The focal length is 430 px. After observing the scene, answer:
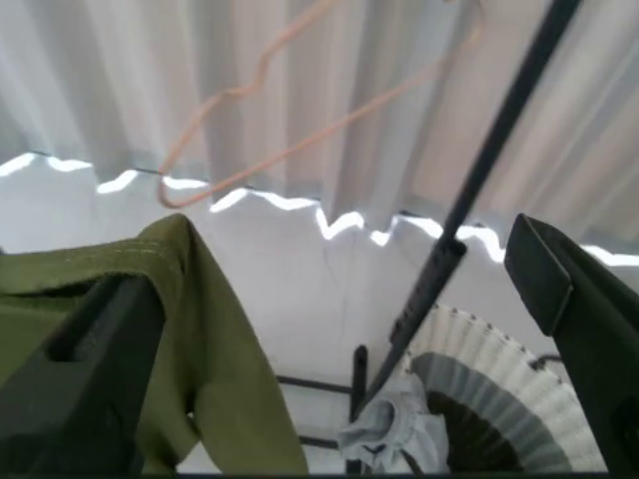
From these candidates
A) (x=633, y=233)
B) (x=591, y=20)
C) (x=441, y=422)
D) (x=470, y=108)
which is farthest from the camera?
(x=633, y=233)

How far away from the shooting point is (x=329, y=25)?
103.5cm

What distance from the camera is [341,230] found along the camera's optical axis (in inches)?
57.91

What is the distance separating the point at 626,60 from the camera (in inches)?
37.74

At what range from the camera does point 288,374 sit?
1.151m

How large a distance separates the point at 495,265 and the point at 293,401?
0.823m

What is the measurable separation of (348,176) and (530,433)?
81.8 cm

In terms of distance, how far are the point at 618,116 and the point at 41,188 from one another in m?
1.765

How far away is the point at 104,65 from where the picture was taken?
4.042ft

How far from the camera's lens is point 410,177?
132.6cm

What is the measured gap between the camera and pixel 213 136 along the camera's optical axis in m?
1.308

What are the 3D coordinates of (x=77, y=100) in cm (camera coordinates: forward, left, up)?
(127.2, 72.7, 41.9)

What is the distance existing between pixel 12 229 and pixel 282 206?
2.849 feet

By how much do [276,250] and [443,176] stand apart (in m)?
0.583

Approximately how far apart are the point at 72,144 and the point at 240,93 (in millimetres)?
667

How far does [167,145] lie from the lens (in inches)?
56.11

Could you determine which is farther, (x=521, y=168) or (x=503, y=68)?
(x=521, y=168)

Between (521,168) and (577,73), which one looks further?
(521,168)

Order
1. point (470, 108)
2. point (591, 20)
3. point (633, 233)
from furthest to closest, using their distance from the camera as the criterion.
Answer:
point (633, 233) → point (470, 108) → point (591, 20)

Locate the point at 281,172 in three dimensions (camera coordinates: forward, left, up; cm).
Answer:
(142.8, 12.7, 22.4)

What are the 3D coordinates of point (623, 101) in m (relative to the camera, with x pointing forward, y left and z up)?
(1.055, -0.750, 0.341)

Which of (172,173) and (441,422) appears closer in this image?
(441,422)

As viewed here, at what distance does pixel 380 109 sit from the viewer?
116.5 centimetres
